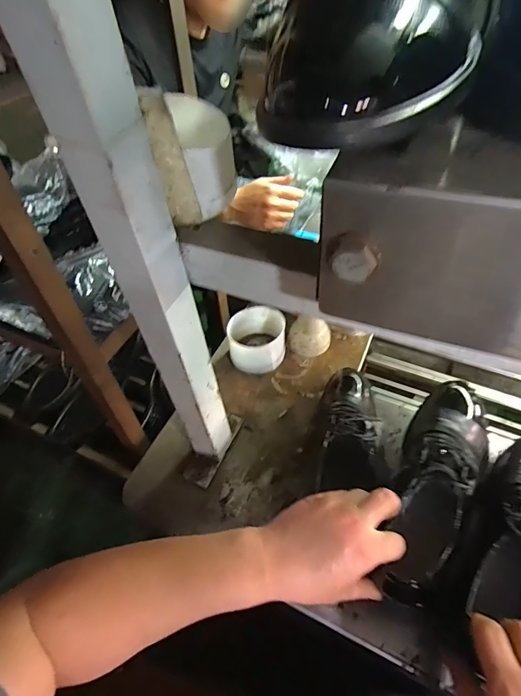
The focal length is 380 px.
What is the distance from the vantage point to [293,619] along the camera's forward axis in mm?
476

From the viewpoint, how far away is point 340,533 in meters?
0.339

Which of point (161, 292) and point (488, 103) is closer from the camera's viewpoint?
point (488, 103)

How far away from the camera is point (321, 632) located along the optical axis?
1.503 ft

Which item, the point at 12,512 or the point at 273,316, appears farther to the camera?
the point at 12,512

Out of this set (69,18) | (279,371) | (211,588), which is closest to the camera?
(69,18)

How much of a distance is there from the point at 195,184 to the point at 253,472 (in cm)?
37.8

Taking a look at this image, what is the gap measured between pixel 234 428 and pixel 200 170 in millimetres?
379

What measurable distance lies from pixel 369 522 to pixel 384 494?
2.9 centimetres

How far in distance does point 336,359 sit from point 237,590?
38.3 cm

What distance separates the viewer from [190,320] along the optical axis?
339 mm

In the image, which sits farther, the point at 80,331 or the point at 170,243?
the point at 80,331

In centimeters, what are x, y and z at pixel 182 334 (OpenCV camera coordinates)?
(-6.8, -1.2, 33.5)

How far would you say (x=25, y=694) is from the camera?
0.928ft

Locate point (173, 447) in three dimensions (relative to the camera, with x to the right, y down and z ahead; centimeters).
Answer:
(-12.1, 13.9, 53.9)

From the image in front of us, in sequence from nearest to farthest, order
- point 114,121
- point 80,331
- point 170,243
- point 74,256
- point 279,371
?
point 114,121 → point 170,243 → point 80,331 → point 74,256 → point 279,371

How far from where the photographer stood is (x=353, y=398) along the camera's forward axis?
55.2 centimetres

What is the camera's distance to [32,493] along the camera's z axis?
1.346 metres

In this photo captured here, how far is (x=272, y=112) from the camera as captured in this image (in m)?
0.149

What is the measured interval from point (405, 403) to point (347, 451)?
199 millimetres

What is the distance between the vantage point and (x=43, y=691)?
0.960 ft

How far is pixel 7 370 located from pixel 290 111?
95.8 cm

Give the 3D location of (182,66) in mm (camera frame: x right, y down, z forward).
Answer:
(-89, -318, 428)
